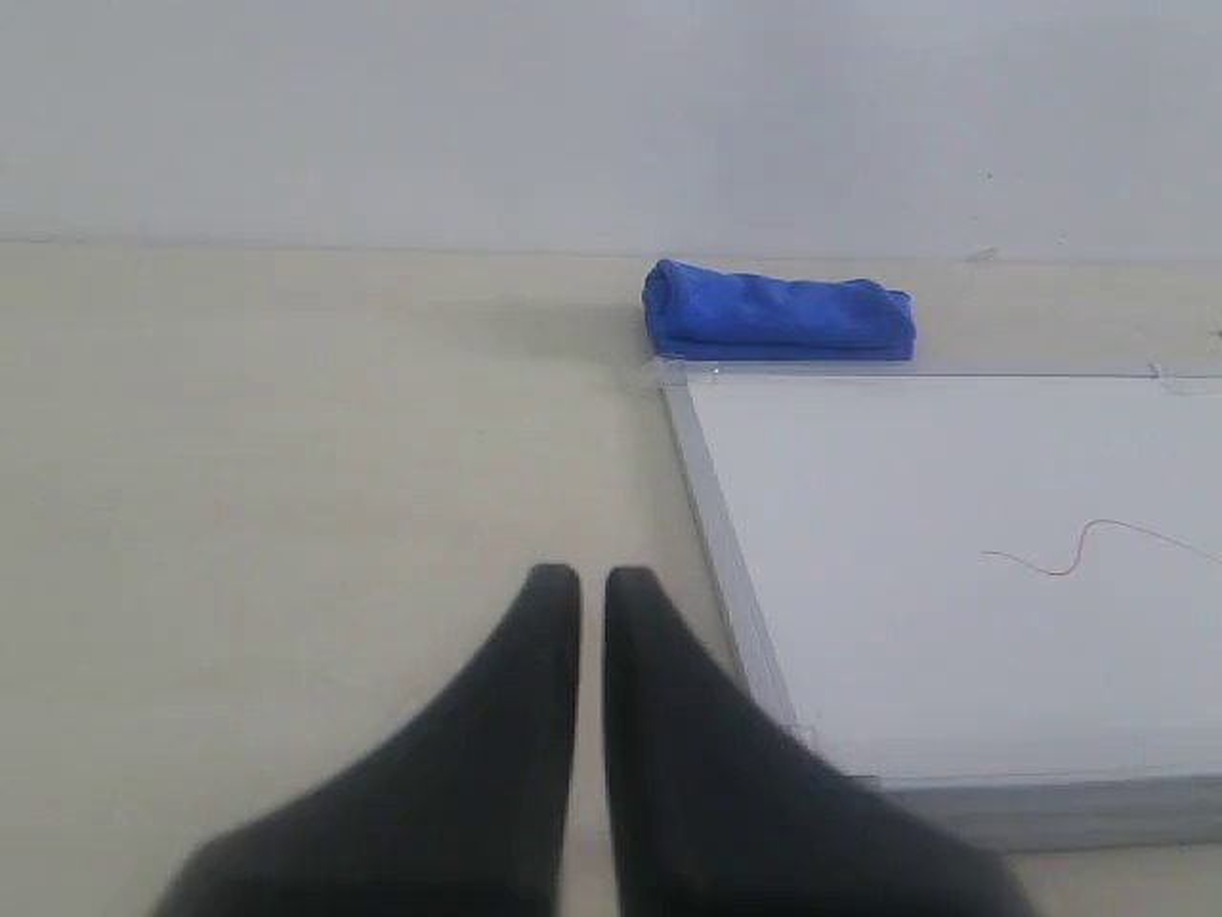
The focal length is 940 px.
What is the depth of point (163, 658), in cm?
35.8
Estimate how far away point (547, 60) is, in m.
0.610
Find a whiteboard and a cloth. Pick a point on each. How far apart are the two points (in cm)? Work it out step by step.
Whiteboard: pixel (915, 554), depth ≈ 42.6 cm
Cloth: pixel (781, 314), depth ≈ 56.0 cm
Gap in the image plane ≈ 12.8 cm
Depth gap = 56.0 - 42.6 = 13.4 cm
Total distance = √(gap in the image plane² + depth gap²) = √(12.8² + 13.4²) = 18.5 cm
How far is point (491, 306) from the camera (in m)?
0.616
